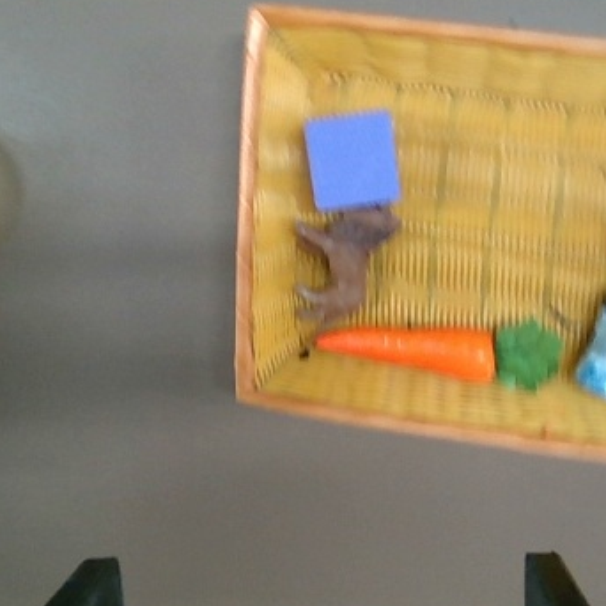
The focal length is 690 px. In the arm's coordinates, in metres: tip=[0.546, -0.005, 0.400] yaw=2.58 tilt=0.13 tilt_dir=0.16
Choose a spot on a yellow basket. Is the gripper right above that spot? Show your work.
Yellow basket: pixel (530, 135)
Spot straight below the gripper: (400, 291)
Offset right in the picture ≈ 0.099 m
Offset up in the picture ≈ 0.120 m
Picture right, in the arm's axes = (cos(yaw), sin(yaw)) = (cos(2.58), sin(2.58)) = (-0.846, 0.533)
Picture up, in the arm's axes = (-sin(yaw), cos(yaw)) = (-0.533, -0.846)
Move = offset right × picture right + offset up × picture up = 0.099 × (-0.846, 0.533) + 0.120 × (-0.533, -0.846) = (-0.148, -0.049) m
Goal = tip + move = (0.546, -0.005) + (-0.148, -0.049) = (0.398, -0.054) m
Distance to move = √((-0.148)² + (-0.049)²) = 0.156 m
Lined up (within 0.02 m)? 0.156 ≥ 0.02, so no
